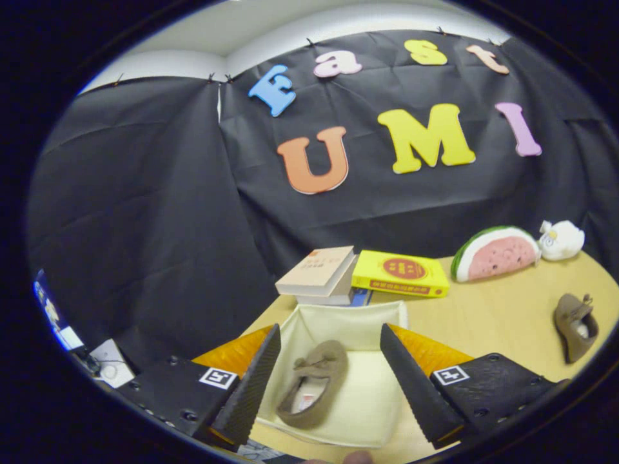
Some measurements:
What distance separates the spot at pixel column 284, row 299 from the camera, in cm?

68.5 cm.

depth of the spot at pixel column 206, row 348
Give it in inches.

29.1 in.

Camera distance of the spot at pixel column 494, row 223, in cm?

60.9 cm.

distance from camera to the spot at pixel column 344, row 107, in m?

0.741 m.

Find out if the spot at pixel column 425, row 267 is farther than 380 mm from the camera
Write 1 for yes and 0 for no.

1

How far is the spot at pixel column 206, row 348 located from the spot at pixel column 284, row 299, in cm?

55.6 cm.

